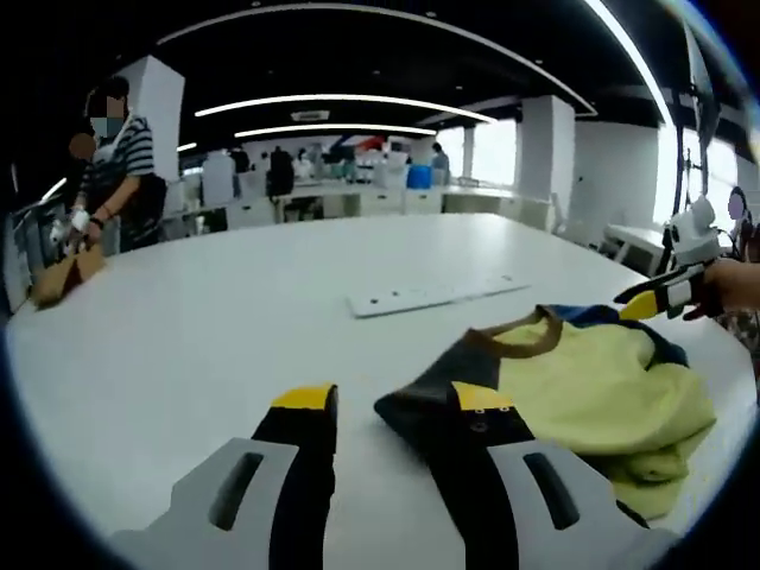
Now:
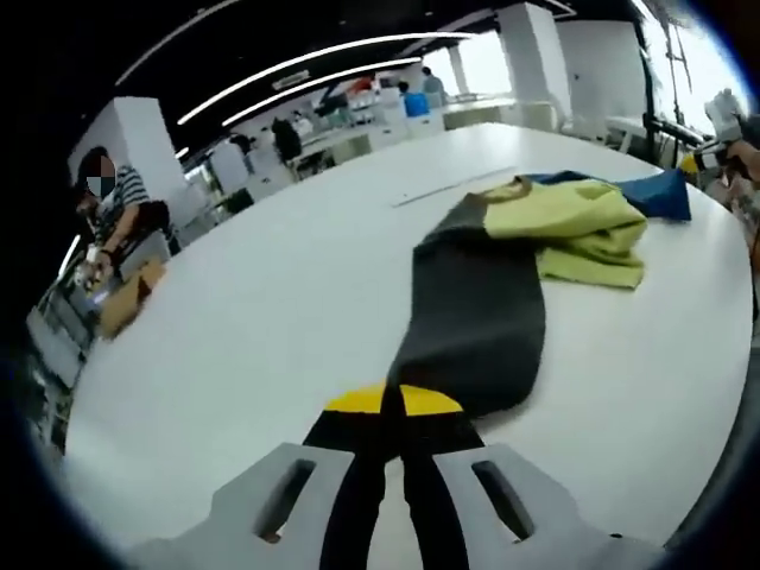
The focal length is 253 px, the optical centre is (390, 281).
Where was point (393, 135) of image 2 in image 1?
[387, 203]
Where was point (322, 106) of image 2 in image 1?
[330, 153]
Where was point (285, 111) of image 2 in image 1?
[294, 145]
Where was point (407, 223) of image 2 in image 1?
[364, 359]
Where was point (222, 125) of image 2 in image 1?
[234, 135]
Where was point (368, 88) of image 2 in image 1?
[378, 148]
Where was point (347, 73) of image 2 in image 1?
[363, 127]
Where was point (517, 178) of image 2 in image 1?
[540, 310]
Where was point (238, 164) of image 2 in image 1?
[226, 180]
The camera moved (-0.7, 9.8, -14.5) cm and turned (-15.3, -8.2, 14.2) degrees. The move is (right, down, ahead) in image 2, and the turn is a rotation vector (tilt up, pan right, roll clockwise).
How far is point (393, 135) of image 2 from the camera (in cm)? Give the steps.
Same point in image 1: (387, 203)
Lens distortion: too large to triangulate
Depth by eye ≈ 205.1 cm
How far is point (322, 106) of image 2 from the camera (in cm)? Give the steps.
Same point in image 1: (330, 153)
Lens distortion: too large to triangulate
Depth by eye ≈ 462.9 cm
